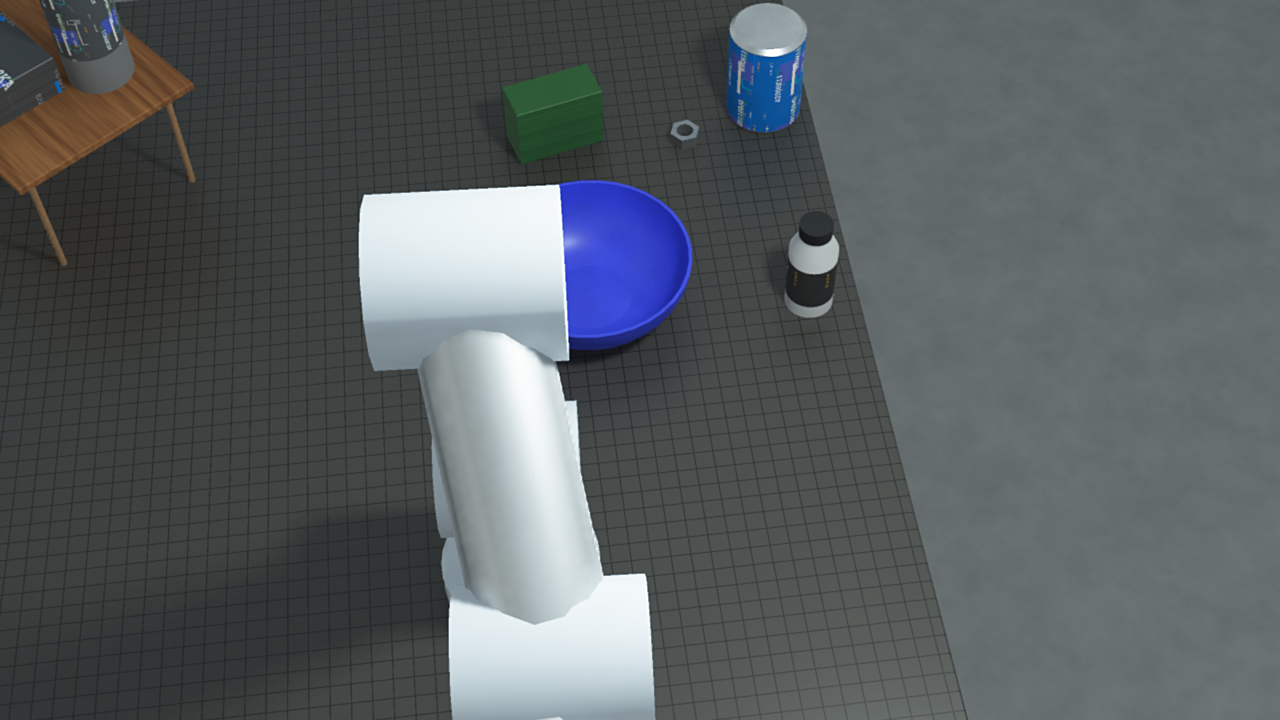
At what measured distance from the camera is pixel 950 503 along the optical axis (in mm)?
2162

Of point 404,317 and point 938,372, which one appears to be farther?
point 938,372

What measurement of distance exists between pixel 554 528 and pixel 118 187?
0.929 m

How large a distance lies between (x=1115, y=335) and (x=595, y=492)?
3.702 feet

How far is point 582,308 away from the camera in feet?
5.103

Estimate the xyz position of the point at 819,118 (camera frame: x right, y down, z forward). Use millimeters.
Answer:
(272, -366, 2579)

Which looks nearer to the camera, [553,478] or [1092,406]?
[553,478]

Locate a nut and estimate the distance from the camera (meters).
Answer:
(684, 129), 1.689 meters

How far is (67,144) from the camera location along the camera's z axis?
1.507 metres

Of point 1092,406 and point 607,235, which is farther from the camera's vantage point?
point 1092,406

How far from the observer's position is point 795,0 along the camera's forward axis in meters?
2.740

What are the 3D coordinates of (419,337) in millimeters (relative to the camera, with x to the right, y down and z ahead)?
(-116, -12, 891)

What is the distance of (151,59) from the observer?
61.89 inches

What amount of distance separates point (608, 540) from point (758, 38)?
0.518 meters

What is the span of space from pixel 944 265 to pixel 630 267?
93.1 centimetres

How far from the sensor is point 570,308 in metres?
1.555

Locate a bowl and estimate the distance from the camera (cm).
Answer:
[619, 262], 158.6 cm

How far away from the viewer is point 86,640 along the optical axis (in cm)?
136.0

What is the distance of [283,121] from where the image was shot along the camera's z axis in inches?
67.31
